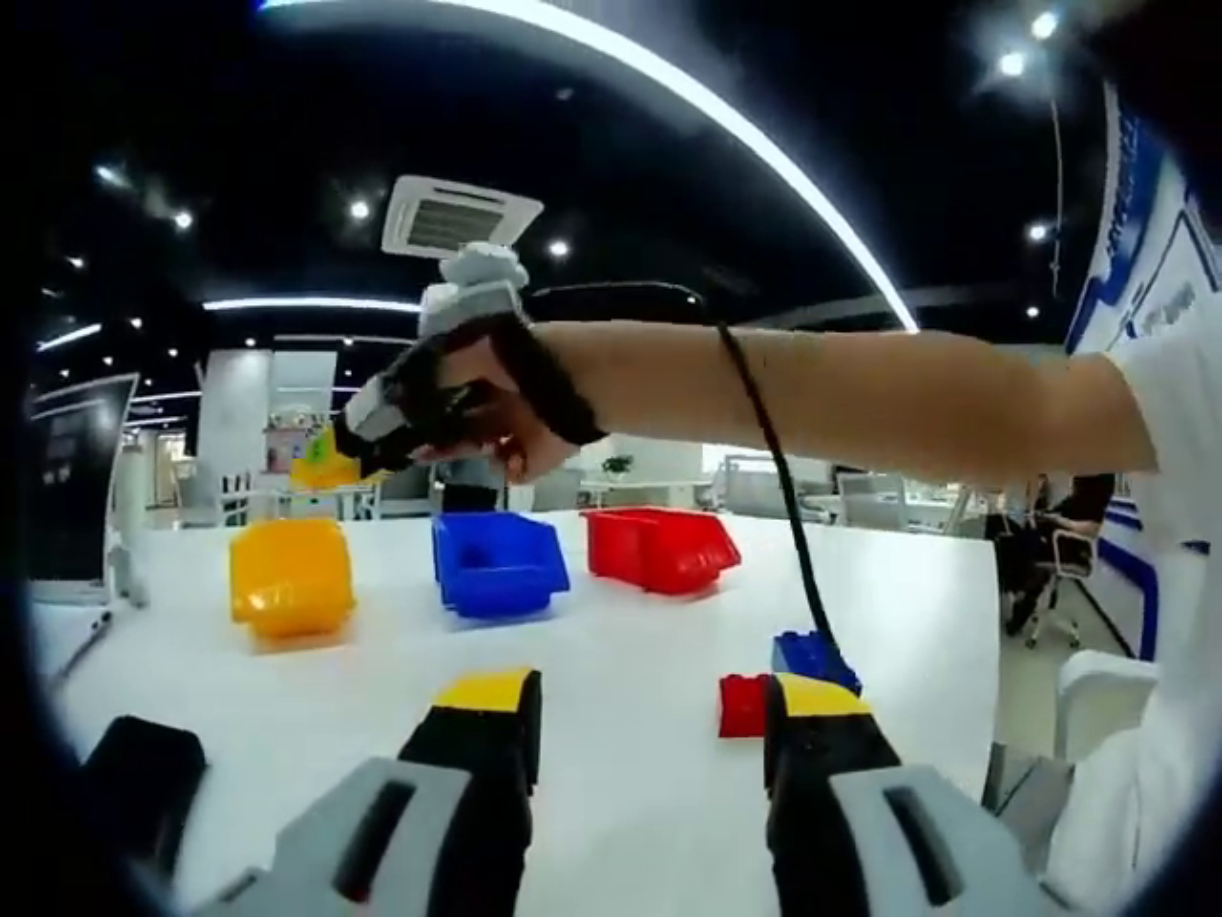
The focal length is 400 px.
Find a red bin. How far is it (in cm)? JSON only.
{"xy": [673, 553], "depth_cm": 41.0}
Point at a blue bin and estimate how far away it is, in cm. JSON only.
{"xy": [510, 581], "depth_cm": 33.5}
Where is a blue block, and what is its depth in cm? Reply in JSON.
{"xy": [804, 654], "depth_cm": 18.7}
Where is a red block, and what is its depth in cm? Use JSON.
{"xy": [745, 692], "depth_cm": 18.6}
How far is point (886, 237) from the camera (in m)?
2.325
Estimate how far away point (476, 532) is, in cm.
45.2
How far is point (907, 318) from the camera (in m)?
3.186
